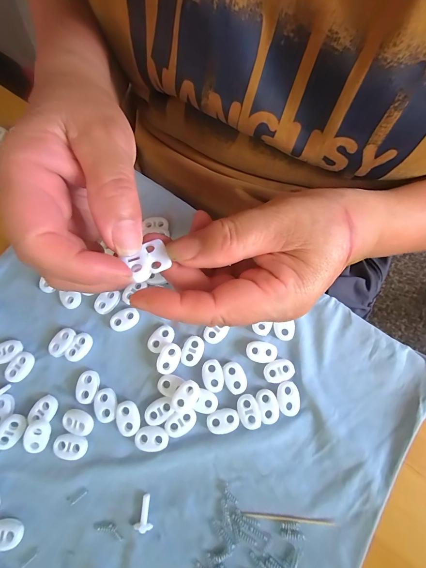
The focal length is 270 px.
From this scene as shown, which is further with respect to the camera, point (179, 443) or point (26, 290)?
point (26, 290)

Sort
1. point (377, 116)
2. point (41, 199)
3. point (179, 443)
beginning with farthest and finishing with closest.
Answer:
1. point (179, 443)
2. point (377, 116)
3. point (41, 199)

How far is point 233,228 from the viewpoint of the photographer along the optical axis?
0.132 metres

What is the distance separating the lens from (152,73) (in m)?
0.190

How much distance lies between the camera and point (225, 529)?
0.564ft

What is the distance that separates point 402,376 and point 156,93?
0.286 metres

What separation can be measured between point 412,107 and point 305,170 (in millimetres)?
71

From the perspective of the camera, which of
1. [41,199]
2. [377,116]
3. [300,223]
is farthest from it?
[377,116]

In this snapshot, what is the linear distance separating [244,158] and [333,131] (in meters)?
0.066

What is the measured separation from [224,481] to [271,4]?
0.281 m

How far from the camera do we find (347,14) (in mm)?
135

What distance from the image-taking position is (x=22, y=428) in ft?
0.617

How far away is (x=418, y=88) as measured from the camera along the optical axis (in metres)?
0.142

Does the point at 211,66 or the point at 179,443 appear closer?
the point at 211,66

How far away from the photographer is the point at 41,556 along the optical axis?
0.170 meters

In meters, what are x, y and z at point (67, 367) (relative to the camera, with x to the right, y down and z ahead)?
(-0.108, 0.062, 0.204)

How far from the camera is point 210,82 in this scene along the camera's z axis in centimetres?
17.0

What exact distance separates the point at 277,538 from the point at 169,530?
0.222ft

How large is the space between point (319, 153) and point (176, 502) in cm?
24.9

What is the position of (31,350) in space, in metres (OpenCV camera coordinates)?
(-0.138, 0.051, 0.209)

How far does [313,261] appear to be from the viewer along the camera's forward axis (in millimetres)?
132

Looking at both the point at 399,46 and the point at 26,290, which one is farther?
the point at 26,290

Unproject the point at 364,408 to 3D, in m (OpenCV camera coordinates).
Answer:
(0.107, 0.088, 0.193)
